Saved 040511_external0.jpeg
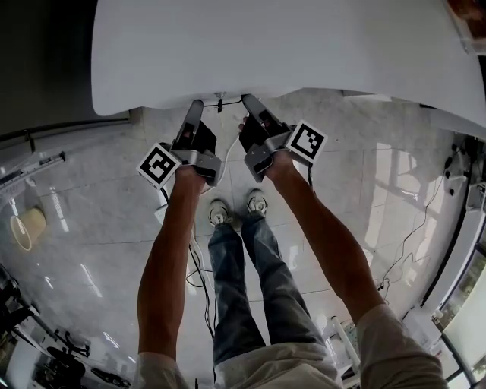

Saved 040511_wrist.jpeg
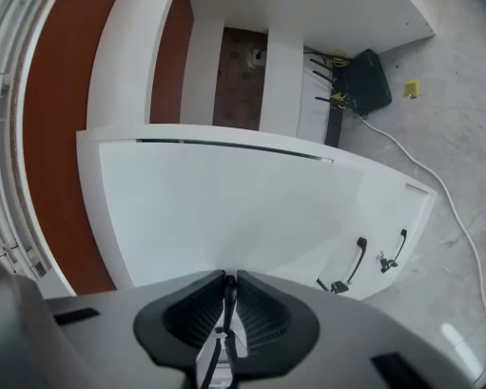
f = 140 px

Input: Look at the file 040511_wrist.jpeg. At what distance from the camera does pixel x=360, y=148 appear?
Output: ~505 mm
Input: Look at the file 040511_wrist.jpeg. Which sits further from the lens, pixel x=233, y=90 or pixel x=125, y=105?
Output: pixel x=233, y=90
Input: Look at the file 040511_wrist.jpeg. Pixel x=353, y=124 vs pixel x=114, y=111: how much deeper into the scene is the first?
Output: ~442 mm
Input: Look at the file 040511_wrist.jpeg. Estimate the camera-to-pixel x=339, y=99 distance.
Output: ~542 mm
